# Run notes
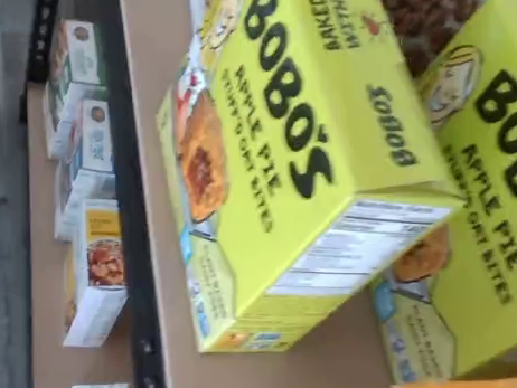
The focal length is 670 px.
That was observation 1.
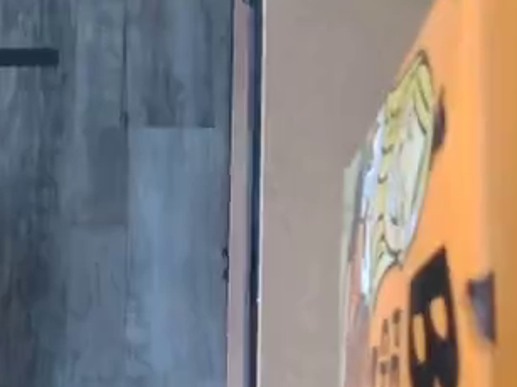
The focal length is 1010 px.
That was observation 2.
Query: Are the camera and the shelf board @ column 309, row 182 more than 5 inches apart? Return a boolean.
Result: true
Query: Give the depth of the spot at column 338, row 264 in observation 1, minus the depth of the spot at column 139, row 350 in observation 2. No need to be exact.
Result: -28 inches
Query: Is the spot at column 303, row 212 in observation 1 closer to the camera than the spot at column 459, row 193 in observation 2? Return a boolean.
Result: false
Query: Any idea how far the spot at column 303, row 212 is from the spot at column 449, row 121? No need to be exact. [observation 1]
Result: 5 inches
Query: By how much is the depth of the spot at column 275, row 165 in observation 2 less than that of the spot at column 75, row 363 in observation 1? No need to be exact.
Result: 27 inches
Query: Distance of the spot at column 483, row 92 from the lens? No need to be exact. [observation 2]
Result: 5 inches
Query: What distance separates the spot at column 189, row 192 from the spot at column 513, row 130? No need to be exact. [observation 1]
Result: 6 inches
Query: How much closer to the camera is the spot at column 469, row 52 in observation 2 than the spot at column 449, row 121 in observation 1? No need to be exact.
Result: 9 inches
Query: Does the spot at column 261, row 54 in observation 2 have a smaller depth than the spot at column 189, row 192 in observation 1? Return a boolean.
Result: true
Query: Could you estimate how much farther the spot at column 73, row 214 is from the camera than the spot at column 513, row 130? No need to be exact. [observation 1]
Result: 27 inches
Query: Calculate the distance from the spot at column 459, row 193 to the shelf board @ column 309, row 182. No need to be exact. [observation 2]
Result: 6 inches
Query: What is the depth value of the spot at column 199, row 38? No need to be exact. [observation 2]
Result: 41 inches
